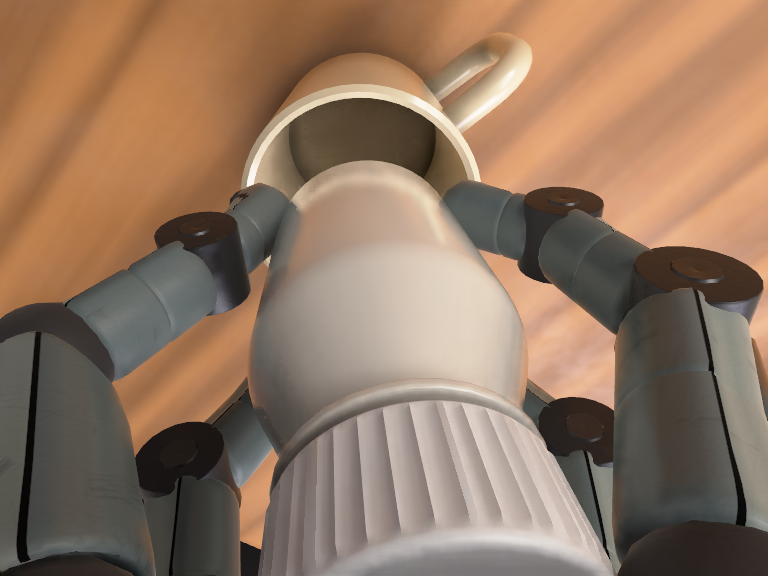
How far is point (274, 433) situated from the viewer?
0.225ft

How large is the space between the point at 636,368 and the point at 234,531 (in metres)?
0.07

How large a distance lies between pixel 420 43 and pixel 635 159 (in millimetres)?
128

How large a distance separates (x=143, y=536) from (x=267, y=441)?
0.06m

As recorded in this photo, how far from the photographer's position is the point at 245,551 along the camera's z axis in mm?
763

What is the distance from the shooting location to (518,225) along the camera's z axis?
0.11 metres

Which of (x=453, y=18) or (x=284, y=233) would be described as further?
(x=453, y=18)

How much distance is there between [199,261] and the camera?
3.74 inches

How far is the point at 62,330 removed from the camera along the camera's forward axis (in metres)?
0.08

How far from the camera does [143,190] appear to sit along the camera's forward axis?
0.864 feet

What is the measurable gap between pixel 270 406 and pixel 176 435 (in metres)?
0.05

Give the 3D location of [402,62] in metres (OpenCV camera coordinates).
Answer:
(0.009, -0.105, 0.235)

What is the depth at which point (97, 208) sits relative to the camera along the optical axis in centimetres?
26.8

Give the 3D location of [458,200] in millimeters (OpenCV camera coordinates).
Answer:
(17, -20, 116)

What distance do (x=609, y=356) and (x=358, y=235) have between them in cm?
30.6

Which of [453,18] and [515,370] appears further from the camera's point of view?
[453,18]

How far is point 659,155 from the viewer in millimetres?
263

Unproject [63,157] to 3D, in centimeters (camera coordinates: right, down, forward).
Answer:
(-16.1, -6.5, 25.3)

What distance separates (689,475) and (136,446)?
0.39 meters

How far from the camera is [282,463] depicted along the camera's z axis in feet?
0.18

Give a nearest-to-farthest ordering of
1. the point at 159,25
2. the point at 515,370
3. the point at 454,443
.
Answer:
1. the point at 454,443
2. the point at 515,370
3. the point at 159,25

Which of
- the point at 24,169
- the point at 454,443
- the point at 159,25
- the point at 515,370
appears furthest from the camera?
the point at 24,169

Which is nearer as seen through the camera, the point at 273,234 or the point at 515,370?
the point at 515,370
